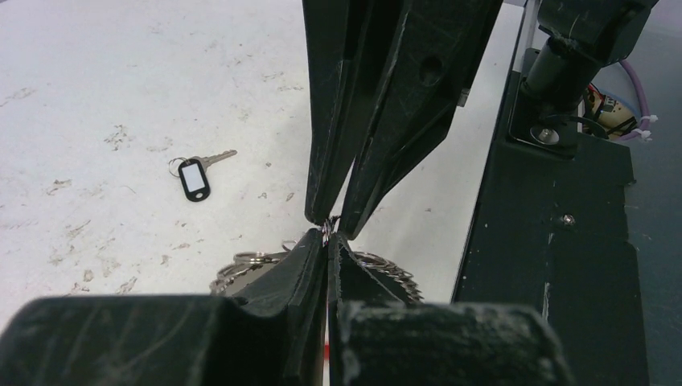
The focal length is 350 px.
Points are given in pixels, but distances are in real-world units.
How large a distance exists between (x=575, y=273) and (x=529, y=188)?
8.8cm

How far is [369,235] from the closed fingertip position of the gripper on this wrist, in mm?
150

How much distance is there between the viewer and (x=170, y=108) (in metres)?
0.380

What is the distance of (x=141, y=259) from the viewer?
272mm

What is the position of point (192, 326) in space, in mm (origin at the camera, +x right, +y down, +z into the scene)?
(-13, 12, 32)

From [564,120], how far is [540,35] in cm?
20.7

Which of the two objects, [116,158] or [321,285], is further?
[116,158]

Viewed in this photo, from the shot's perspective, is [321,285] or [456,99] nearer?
[321,285]

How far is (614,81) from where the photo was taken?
451 mm

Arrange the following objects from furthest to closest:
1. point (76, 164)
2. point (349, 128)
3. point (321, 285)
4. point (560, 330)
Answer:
point (76, 164) > point (560, 330) > point (349, 128) > point (321, 285)

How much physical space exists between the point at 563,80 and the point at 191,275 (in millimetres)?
410

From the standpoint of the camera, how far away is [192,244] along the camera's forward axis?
283 millimetres

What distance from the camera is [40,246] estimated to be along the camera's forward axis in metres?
0.275

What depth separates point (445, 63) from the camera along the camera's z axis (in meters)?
0.118

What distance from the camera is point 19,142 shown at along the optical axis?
0.340 meters

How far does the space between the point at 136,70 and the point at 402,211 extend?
1.187 ft

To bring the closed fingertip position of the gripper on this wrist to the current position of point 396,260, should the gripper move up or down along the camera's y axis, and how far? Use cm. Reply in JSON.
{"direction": "down", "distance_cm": 3.4}

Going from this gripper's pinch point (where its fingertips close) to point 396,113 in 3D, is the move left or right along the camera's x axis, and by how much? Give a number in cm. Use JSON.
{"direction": "right", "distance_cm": 2.6}

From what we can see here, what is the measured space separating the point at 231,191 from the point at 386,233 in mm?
144

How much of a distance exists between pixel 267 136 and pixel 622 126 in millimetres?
403

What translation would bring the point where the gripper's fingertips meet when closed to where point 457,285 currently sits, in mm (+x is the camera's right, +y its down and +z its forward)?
(98, 52, 122)

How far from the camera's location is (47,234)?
0.282 metres

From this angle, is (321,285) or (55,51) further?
(55,51)

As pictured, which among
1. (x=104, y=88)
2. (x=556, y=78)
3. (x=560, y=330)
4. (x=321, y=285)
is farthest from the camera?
(x=104, y=88)

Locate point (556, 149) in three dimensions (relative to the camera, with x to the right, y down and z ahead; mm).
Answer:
(226, -49, 357)

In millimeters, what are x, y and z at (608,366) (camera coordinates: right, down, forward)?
(186, 117, 238)

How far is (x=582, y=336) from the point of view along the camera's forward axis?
0.820 ft
